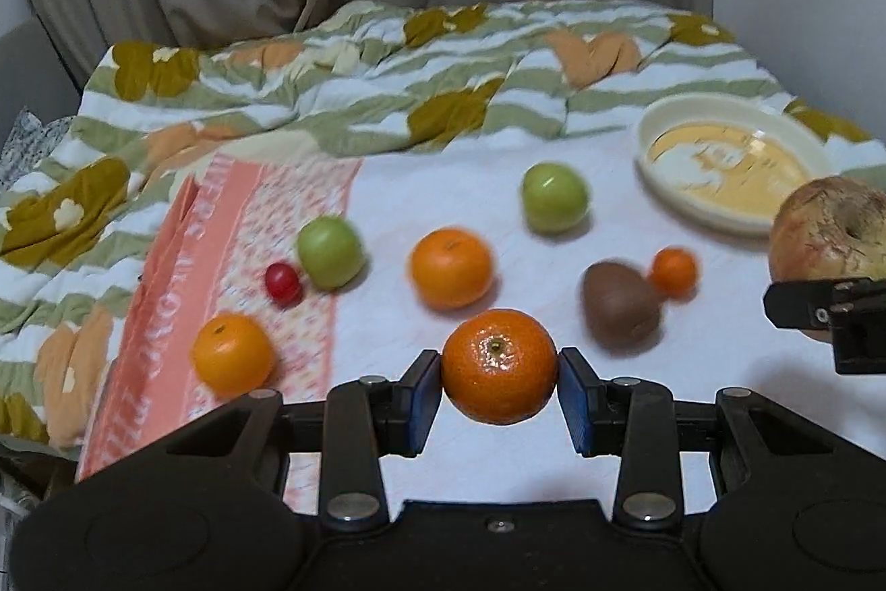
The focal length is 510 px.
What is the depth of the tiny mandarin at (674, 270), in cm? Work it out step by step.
Real size ≈ 3.7 cm
Edges: (669, 298), (679, 247)
Size in the image = √((679 - 669)² + (298 - 247)²) = 52 px
Distance from the camera = focal length × real size / size in the image = 510 × 3.7 / 52 = 36.3 cm
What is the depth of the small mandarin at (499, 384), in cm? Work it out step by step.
Real size ≈ 3.5 cm
Edges: (499, 309), (499, 426)
Size in the image = 426 - 309 = 117 px
Distance from the camera = focal length × real size / size in the image = 510 × 3.5 / 117 = 15.3 cm
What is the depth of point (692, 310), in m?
0.338
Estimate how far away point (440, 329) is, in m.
0.342
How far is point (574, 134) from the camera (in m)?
0.848
